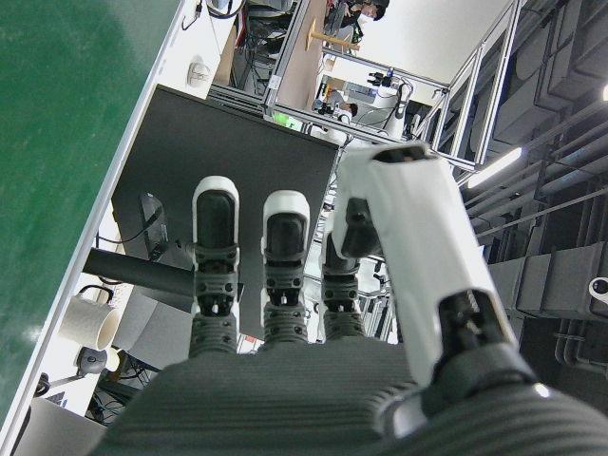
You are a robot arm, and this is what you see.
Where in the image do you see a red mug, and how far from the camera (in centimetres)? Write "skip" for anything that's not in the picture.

skip

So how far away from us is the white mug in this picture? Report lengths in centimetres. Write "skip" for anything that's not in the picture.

80.1 centimetres

